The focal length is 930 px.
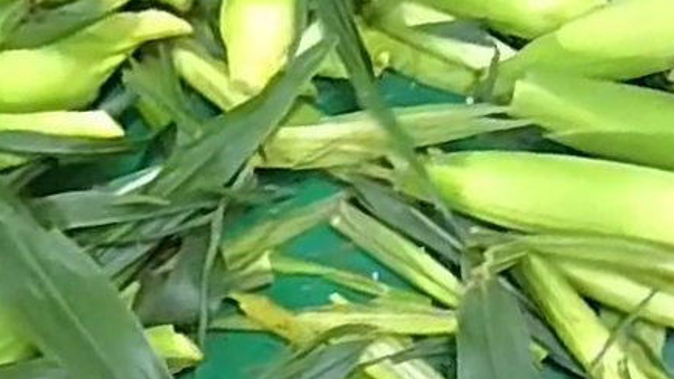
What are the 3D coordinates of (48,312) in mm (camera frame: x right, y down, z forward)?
(-158, 70, 559)

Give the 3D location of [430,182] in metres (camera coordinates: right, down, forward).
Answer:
(0.061, -0.005, 0.598)

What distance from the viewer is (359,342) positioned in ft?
1.91

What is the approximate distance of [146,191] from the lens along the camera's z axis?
596mm

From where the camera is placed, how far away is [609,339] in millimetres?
532

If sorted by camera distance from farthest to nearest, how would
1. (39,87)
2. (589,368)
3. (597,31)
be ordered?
(39,87) → (597,31) → (589,368)

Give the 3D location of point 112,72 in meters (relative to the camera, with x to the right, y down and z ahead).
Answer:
(-0.148, -0.079, 0.671)

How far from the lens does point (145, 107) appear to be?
67.2 cm

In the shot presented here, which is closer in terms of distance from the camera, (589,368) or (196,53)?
(589,368)

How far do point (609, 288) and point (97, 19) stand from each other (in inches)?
14.27

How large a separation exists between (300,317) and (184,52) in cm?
21.0

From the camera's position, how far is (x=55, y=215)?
1.909ft

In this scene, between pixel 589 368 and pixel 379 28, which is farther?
pixel 379 28

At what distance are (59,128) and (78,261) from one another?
0.09m

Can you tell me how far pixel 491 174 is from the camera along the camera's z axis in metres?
0.58

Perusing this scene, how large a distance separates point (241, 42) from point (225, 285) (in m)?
0.16

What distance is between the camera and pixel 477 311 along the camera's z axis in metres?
0.55

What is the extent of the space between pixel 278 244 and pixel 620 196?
224 millimetres

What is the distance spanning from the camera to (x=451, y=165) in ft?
1.94

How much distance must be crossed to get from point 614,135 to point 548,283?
0.365ft

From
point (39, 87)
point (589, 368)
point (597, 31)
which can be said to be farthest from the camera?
point (39, 87)

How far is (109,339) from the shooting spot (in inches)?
21.73
